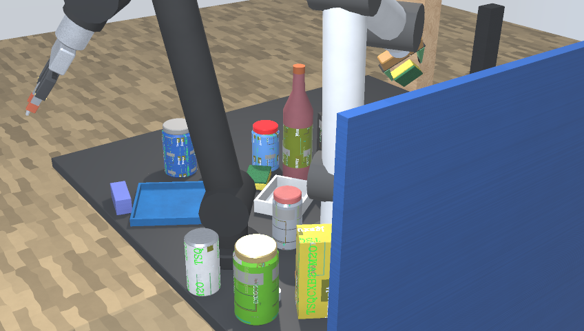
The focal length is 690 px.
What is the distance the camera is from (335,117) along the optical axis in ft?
4.357

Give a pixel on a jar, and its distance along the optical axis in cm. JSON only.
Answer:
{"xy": [178, 149], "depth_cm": 175.4}

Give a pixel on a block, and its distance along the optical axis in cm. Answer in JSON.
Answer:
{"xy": [121, 198], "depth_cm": 161.7}

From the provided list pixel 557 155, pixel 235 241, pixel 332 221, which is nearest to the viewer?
pixel 332 221

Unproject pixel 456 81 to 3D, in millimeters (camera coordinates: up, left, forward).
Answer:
(113, -221, 929)

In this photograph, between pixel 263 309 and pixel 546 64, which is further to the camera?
pixel 263 309

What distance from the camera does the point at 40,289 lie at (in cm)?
261.1

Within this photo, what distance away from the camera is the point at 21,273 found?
2.703 meters

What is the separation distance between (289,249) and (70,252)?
1.625 metres

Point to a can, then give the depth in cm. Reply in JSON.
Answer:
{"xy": [202, 262], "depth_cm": 131.5}

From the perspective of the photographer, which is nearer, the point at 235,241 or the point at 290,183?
the point at 235,241

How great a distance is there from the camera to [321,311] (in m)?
1.295

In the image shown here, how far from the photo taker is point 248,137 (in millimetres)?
2031

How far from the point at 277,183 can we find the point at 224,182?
0.390m

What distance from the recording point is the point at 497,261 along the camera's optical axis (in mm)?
1160

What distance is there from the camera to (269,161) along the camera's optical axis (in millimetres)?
1811

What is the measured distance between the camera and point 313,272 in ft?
4.109

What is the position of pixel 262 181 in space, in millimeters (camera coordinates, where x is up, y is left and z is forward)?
(-41, 75, 1733)

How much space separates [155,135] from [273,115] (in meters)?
0.382

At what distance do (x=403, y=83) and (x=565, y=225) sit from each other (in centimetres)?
74.3

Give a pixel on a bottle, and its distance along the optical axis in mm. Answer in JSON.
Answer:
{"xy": [297, 128], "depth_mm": 1720}
